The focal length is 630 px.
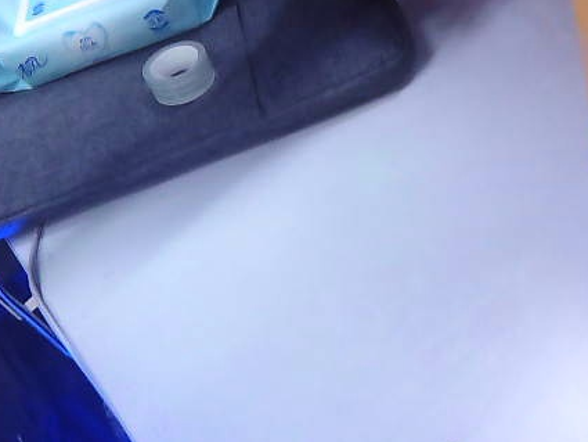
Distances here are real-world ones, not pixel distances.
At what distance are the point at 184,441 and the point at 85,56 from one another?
31.1 cm

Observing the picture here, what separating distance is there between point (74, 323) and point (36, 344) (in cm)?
70.5

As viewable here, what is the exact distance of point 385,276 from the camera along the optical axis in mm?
327

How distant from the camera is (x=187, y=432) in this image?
1.023 feet

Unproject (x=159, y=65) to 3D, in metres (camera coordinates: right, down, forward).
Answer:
(-0.095, -0.109, 0.438)

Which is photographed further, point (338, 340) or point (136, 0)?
point (136, 0)

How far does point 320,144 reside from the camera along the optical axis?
396 mm

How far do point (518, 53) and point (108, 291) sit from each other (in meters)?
0.29

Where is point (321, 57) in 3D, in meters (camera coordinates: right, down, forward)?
(0.018, -0.106, 0.410)

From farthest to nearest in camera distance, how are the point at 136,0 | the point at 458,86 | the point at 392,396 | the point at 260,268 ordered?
the point at 136,0
the point at 458,86
the point at 260,268
the point at 392,396

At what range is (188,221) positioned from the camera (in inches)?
15.55

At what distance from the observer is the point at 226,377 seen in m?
0.32

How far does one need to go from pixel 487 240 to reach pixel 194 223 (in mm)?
174

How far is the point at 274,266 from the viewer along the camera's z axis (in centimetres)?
35.3

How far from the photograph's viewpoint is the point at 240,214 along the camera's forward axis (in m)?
0.39

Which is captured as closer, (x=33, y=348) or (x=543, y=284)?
(x=543, y=284)

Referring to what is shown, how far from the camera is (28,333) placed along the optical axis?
3.283 ft

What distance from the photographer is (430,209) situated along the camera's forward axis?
0.34 meters

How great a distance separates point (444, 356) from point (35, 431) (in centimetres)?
87.4

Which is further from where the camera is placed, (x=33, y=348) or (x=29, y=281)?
(x=33, y=348)

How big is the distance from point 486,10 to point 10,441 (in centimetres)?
95.5

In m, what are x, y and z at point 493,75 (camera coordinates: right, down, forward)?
(0.118, -0.086, 0.382)

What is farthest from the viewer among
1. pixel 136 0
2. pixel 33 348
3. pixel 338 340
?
pixel 33 348
